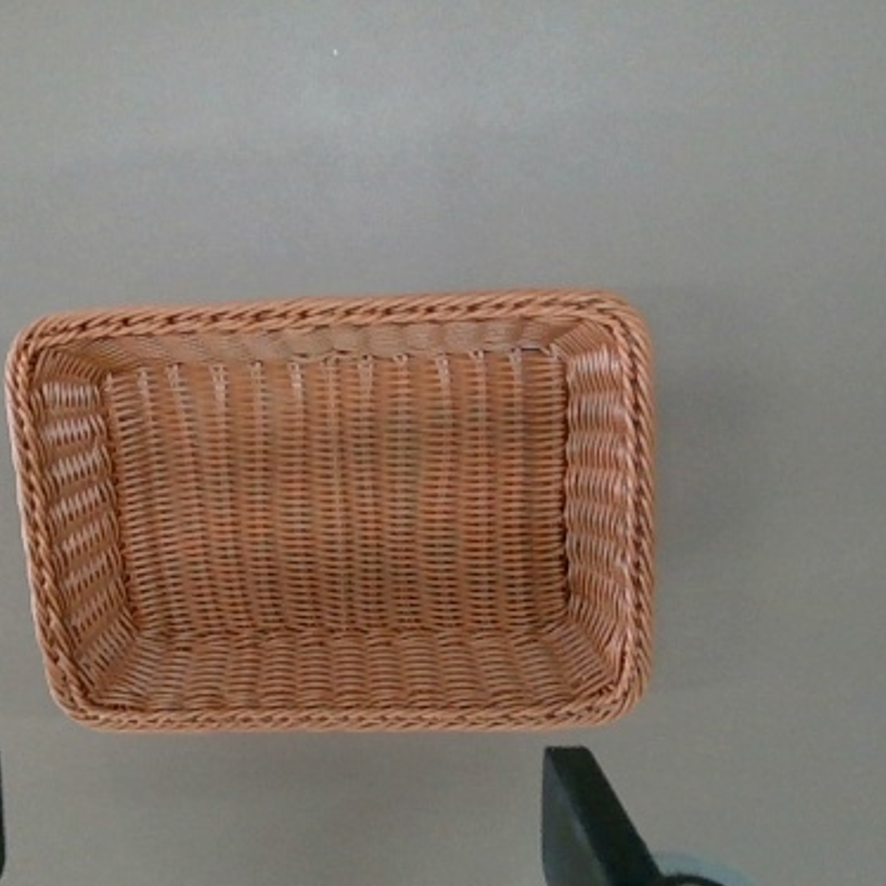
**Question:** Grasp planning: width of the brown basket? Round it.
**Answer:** 24cm

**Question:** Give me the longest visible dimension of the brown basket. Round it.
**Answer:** 34cm

